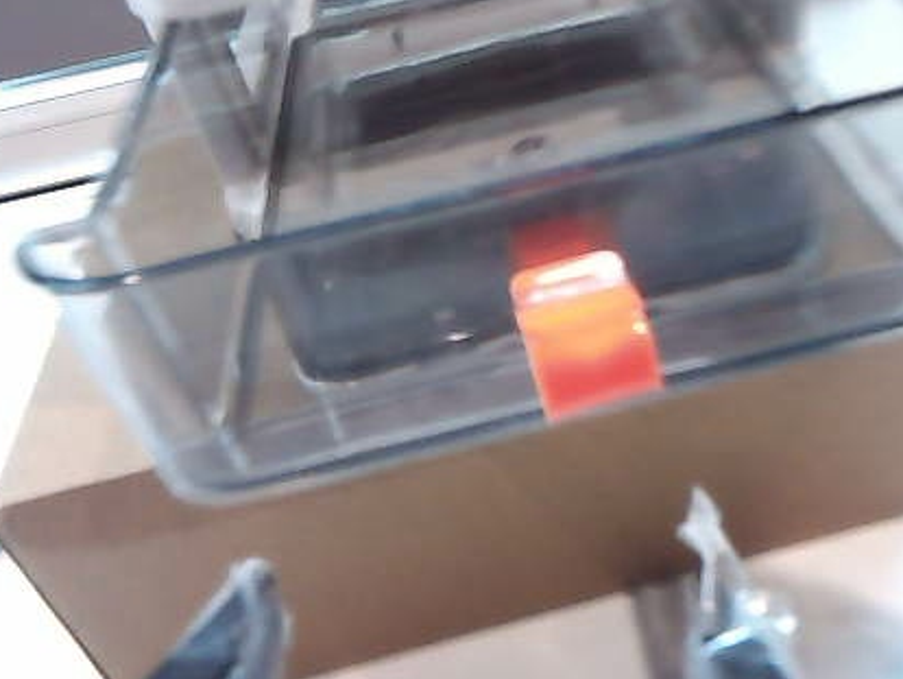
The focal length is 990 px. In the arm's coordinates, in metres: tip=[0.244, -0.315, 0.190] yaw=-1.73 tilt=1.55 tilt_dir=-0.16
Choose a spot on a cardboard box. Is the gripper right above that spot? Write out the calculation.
Cardboard box: pixel (426, 551)
Going straight down, the gripper lands: below the picture
Error right in the picture ≈ -0.050 m
Error up in the picture ≈ 0.115 m
Picture right, in the arm's axes = (cos(yaw), sin(yaw)) = (cos(-1.73), sin(-1.73)) = (-0.159, -0.987)
Picture up, in the arm's axes = (-sin(yaw), cos(yaw)) = (0.987, -0.159)
Move = error right × picture right + error up × picture up = -0.050 × (-0.159, -0.987) + 0.115 × (0.987, -0.159) = (0.121, 0.031) m
New position = tip + move = (0.244, -0.315) + (0.121, 0.031) = (0.365, -0.284) m
Distance to move = √(0.121² + 0.031²) = 0.125 m
Lined up (within 0.02 m)? 0.125 ≥ 0.02, so no
